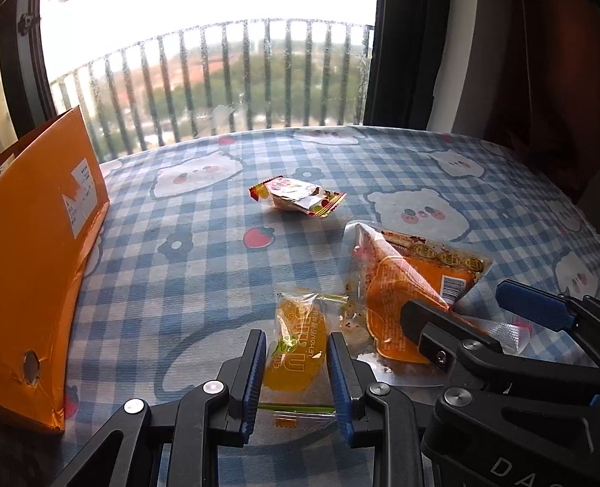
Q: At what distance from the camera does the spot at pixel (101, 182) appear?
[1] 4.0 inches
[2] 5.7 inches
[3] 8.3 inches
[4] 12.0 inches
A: [3] 8.3 inches
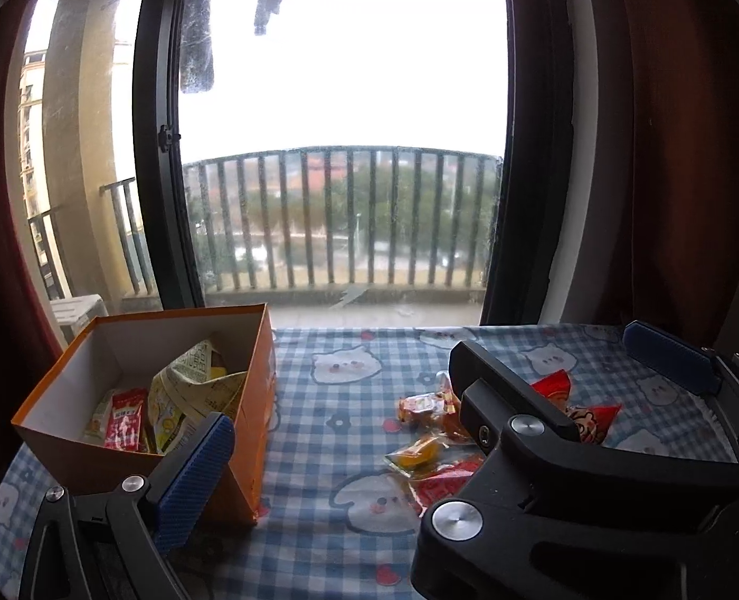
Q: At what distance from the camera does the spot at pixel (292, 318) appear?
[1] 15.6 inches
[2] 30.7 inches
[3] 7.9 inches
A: [2] 30.7 inches
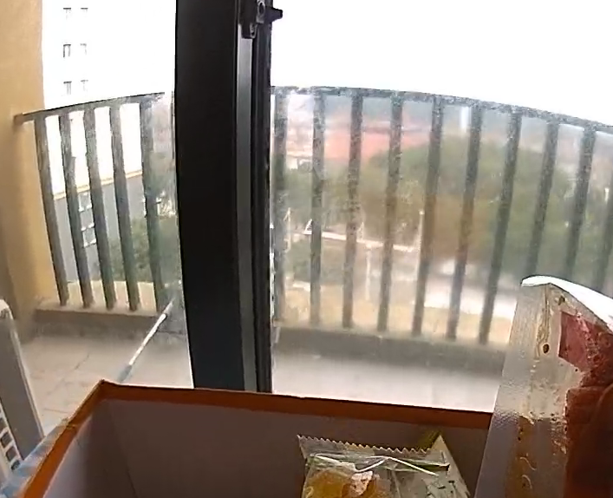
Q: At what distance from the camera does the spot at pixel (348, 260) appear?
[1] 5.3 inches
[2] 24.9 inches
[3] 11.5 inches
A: [2] 24.9 inches
